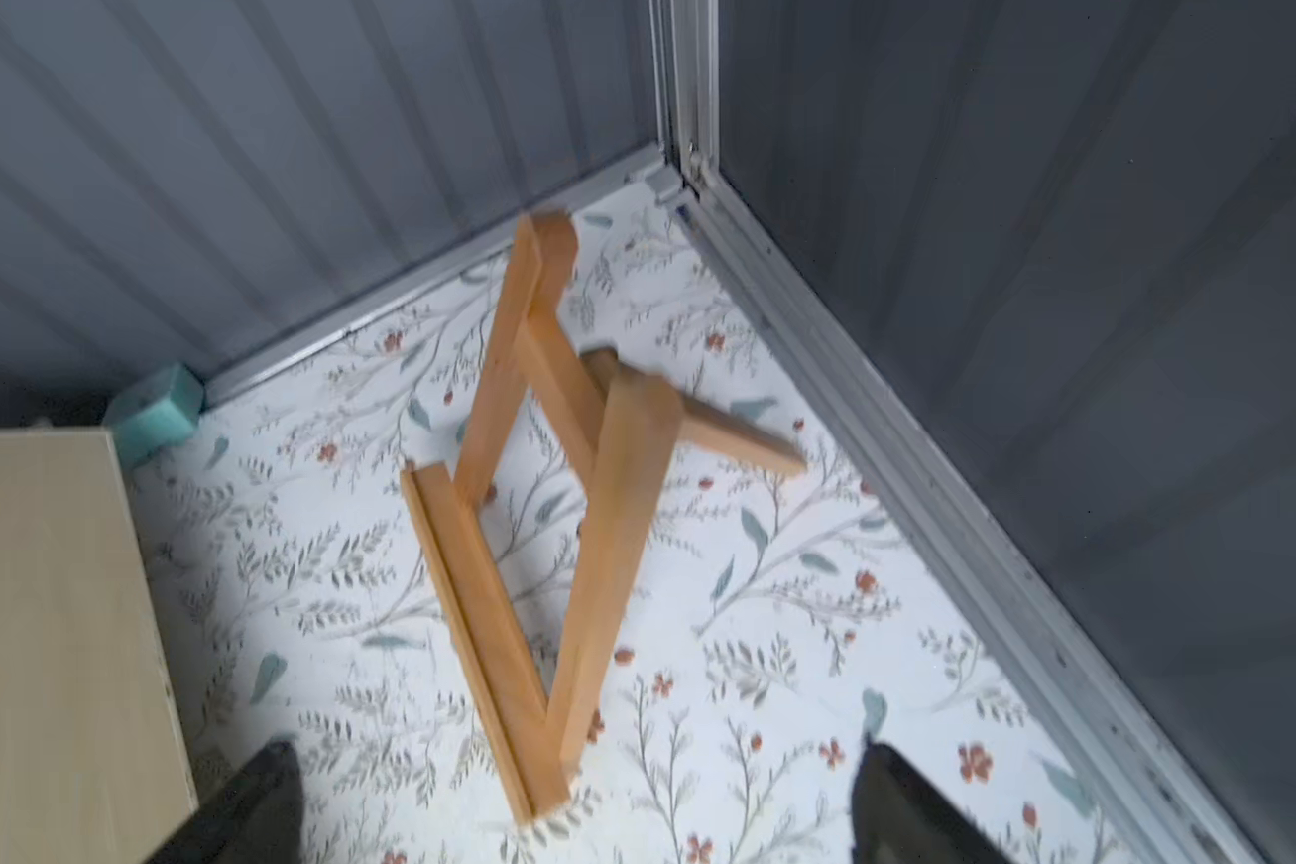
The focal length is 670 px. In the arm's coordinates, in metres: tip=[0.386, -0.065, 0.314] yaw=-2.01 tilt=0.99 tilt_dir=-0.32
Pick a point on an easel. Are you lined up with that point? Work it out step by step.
Easel: at (617, 545)
Spot straight below the gripper: (685, 807)
Error right in the image ≈ -0.009 m
Error up in the image ≈ 0.070 m
Image right, in the arm's axes = (cos(yaw), sin(yaw)) = (cos(-2.01), sin(-2.01)) = (-0.425, -0.905)
Image up, in the arm's axes = (-sin(yaw), cos(yaw)) = (0.905, -0.425)
Move = error right · image right + error up · image up = -0.009 · (-0.425, -0.905) + 0.070 · (0.905, -0.425) = (0.067, -0.022) m
New position = tip + move = (0.386, -0.065) + (0.067, -0.022) = (0.453, -0.087) m
Length of the move = √(0.067² + (-0.022)²) = 0.071 m
Lined up (within 0.02 m)? 0.071 ≥ 0.02, so no
